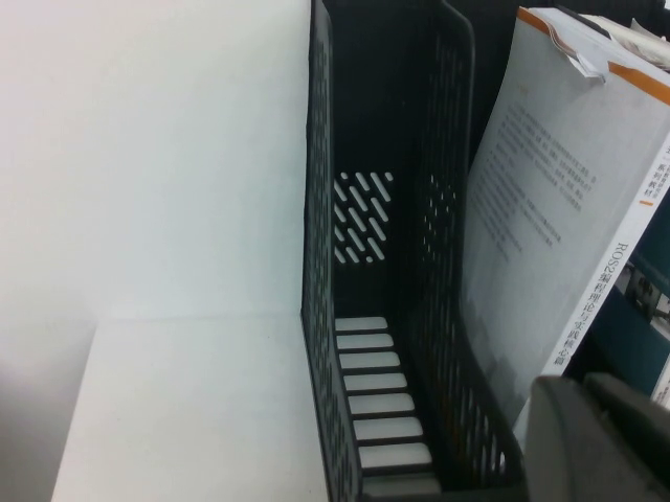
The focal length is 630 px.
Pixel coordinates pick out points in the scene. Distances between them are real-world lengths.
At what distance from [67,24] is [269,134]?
5.99 inches

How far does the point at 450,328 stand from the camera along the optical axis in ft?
1.460

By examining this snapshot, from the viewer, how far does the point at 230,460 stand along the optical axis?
464 mm

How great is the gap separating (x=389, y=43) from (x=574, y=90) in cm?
13.3

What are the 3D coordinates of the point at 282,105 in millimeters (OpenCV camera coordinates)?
(-36, -114, 466)

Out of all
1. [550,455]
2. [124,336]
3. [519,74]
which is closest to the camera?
[550,455]

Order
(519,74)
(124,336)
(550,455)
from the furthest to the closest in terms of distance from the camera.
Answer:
(124,336) > (519,74) > (550,455)

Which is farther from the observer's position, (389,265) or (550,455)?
(389,265)

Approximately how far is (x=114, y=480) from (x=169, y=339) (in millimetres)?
155

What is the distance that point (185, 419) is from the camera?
0.495 m

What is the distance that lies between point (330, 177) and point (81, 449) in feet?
0.905

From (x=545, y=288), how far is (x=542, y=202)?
5.4 cm

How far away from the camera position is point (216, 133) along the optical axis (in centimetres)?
47.3

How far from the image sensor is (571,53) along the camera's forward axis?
372mm

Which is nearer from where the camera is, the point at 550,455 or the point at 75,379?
the point at 550,455

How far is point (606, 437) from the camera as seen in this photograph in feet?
0.288

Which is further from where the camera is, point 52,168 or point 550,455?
point 52,168

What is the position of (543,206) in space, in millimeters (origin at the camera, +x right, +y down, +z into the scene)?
(134, -33, 400)

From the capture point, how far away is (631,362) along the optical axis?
0.394 m

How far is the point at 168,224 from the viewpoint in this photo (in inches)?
20.20

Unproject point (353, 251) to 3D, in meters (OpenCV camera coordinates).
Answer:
(0.019, -0.007, 0.533)

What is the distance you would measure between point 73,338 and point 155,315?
7.6 cm

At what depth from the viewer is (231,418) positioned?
1.634 feet
